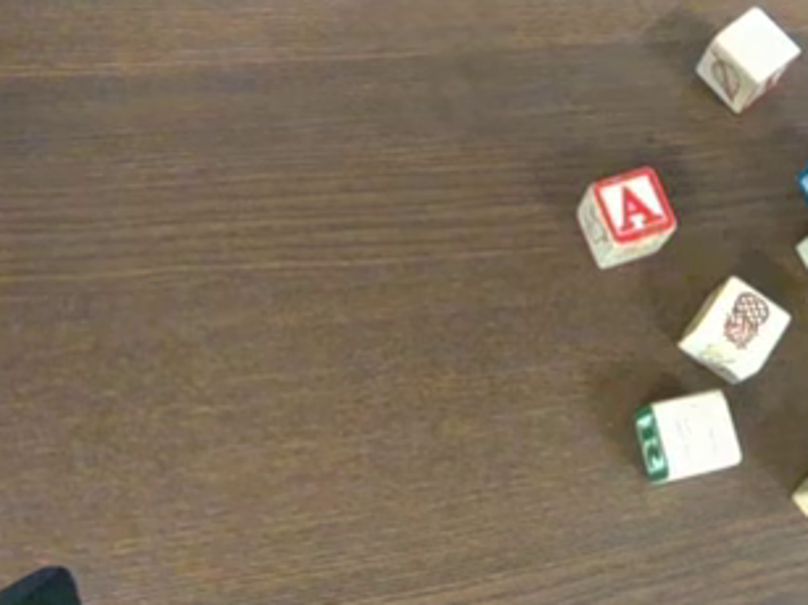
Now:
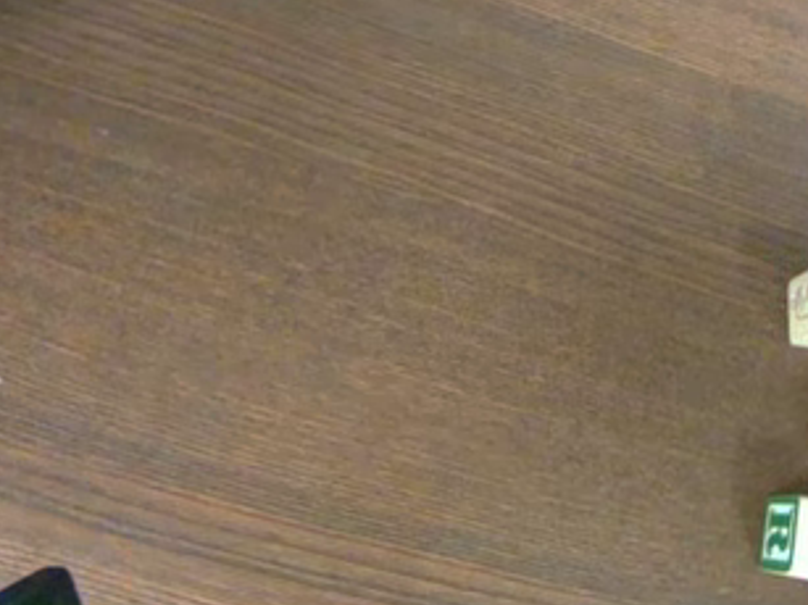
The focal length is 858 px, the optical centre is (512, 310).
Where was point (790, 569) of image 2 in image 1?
[670, 473]
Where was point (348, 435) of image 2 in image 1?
[219, 529]
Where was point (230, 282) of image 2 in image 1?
[47, 436]
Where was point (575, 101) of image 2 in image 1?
[314, 130]
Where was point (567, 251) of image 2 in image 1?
[360, 271]
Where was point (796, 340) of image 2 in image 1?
[602, 263]
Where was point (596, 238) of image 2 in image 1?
[382, 248]
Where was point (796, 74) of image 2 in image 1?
[510, 23]
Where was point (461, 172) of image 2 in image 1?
[231, 240]
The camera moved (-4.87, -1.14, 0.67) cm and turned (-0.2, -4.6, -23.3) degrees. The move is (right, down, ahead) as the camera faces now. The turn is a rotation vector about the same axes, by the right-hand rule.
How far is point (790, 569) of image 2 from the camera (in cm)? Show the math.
In image 1: (670, 473)
Lens distortion: small
Without the rotation = (670, 473) rotated by (0.2, 4.6, 23.3) degrees = (662, 536)
Shift in x = 662 - 790 = -128 px
Pixels from centre = 662 - 512 = 150 px
Depth = (focal length * move right - pixels from centre * move ahead) / shift = (858 * (-4.87) - 150 * 0.67) / (-128) = (-4178.46 - 100.5) / (-128) = -4278.96 / (-128) = 33.4 cm
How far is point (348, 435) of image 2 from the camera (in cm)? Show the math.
In image 1: (219, 529)
Lens distortion: small
Without the rotation = (219, 529) rotated by (0.2, 4.6, 23.3) degrees = (233, 404)
Shift in x = 233 - 348 = -115 px
Pixels from centre = 233 - 512 = -279 px
Depth = (focal length * move right - pixels from centre * move ahead) / shift = (858 * (-4.87) - (-279) * 0.67) / (-115) = (-4178.46 - (-186.93)) / (-115) = -3991.53 / (-115) = 34.7 cm
